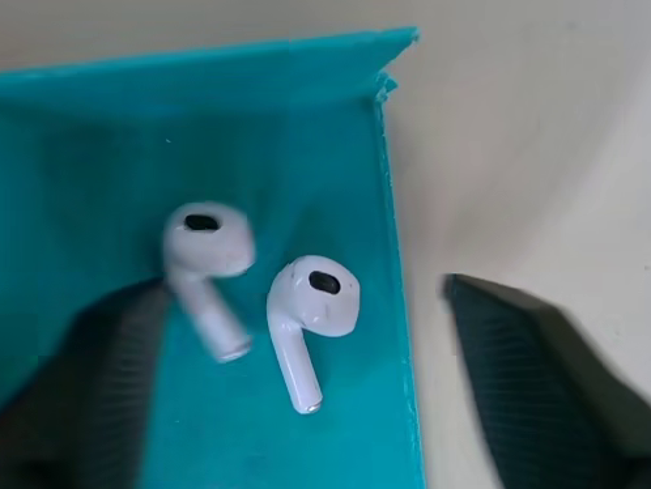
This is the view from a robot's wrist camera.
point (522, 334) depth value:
3.0 inches.
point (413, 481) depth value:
4.7 inches.
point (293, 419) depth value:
4.6 inches.
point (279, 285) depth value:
4.1 inches.
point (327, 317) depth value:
4.0 inches.
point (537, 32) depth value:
4.6 inches.
